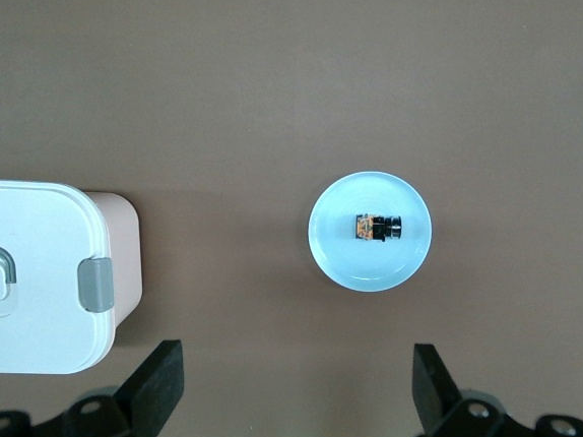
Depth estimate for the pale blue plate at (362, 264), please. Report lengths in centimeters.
Roughly 61.6 cm.
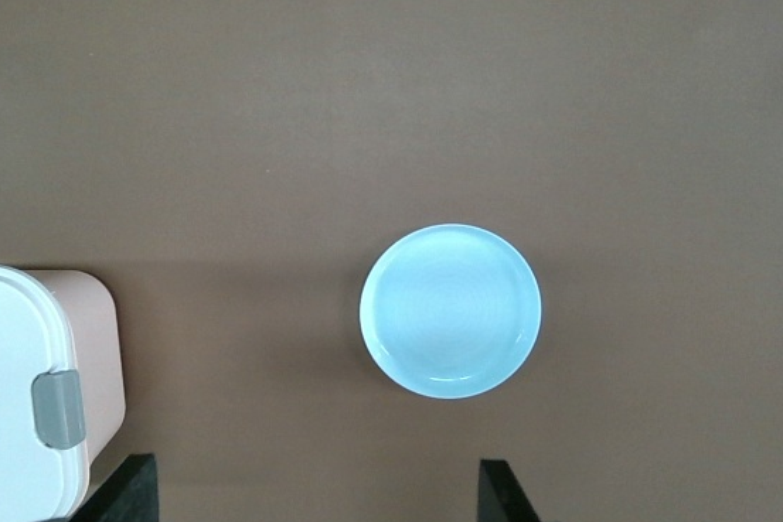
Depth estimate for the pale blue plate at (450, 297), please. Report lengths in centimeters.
Roughly 57.5 cm.
